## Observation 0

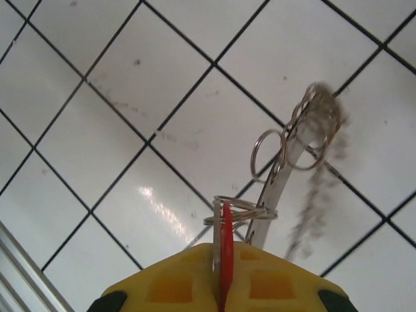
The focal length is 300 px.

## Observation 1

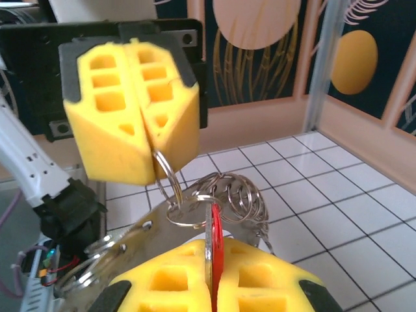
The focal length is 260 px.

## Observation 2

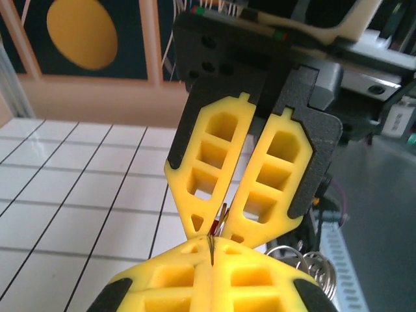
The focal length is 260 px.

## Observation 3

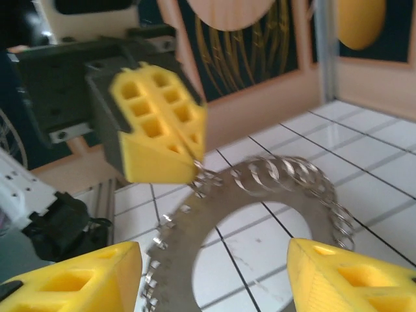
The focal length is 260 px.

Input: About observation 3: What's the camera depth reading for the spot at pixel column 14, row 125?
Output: 0.624 m or so.
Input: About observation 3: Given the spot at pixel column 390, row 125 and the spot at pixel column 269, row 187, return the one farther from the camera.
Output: It's the spot at pixel column 390, row 125.
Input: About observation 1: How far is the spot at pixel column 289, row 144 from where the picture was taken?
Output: Looks like 0.815 m.
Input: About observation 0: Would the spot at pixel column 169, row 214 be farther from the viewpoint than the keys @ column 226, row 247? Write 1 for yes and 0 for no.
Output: 1
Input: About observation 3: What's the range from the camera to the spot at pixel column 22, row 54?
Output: About 0.119 m from the camera.
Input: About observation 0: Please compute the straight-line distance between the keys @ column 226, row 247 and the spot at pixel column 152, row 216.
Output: 0.240 m or so.
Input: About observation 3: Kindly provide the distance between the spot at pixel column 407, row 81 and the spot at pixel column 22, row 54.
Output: I get 0.741 m.
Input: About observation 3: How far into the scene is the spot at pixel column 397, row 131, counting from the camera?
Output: It's about 0.560 m away.
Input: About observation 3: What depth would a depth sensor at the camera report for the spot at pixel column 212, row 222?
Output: Roughly 0.134 m from the viewpoint.
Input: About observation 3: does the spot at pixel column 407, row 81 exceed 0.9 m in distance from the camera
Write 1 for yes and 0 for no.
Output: 0
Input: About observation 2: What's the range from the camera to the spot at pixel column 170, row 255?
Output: I'd say 0.077 m.
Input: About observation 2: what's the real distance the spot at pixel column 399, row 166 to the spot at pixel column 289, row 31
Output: 0.690 m or so.
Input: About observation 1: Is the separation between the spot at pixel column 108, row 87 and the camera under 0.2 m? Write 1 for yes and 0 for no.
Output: 1
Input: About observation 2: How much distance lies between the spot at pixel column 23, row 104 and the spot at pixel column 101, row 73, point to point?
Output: I'd say 0.284 m.
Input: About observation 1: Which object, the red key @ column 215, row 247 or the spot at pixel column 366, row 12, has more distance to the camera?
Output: Looks like the spot at pixel column 366, row 12.
